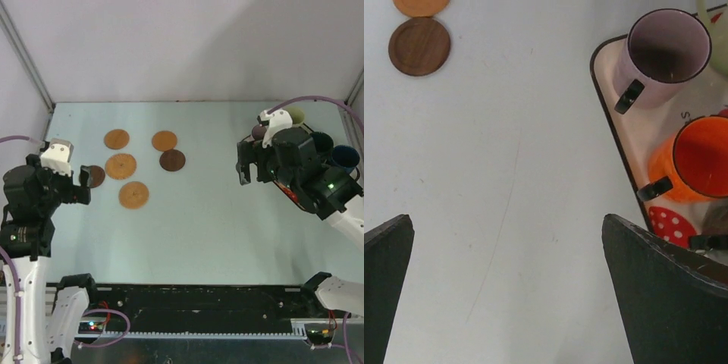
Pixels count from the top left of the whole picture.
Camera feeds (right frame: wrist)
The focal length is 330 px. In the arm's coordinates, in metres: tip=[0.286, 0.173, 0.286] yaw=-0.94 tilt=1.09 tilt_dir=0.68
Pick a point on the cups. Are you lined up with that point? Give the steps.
Cups: at (714, 155)
Going straight down, the gripper lands at: (526, 239)
Offset right in the image ≈ 0.229 m
Offset up in the image ≈ 0.099 m
Image right, in the arm's axes = (cos(yaw), sin(yaw)) = (cos(-0.94), sin(-0.94)) = (0.590, -0.808)
Image up, in the arm's axes = (-sin(yaw), cos(yaw)) = (0.808, 0.590)
Move = offset right × image right + offset up × image up = 0.229 × (0.590, -0.808) + 0.099 × (0.808, 0.590) = (0.215, -0.127) m
Goal = tip + move = (0.286, 0.173) + (0.215, -0.127) = (0.501, 0.046) m
Length of the move = √(0.215² + (-0.127)²) = 0.250 m
Lined up (within 0.02 m)? 0.250 ≥ 0.02, so no
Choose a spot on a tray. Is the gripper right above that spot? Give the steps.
Tray: at (707, 97)
Going straight down, the gripper lands at: (526, 239)
Offset right in the image ≈ 0.240 m
Offset up in the image ≈ 0.185 m
Image right, in the arm's axes = (cos(yaw), sin(yaw)) = (cos(-0.94), sin(-0.94)) = (0.590, -0.808)
Image up, in the arm's axes = (-sin(yaw), cos(yaw)) = (0.808, 0.590)
Move = offset right × image right + offset up × image up = 0.240 × (0.590, -0.808) + 0.185 × (0.808, 0.590) = (0.291, -0.085) m
Goal = tip + move = (0.286, 0.173) + (0.291, -0.085) = (0.577, 0.088) m
Length of the move = √(0.291² + (-0.085)²) = 0.303 m
Lined up (within 0.02 m)? 0.303 ≥ 0.02, so no
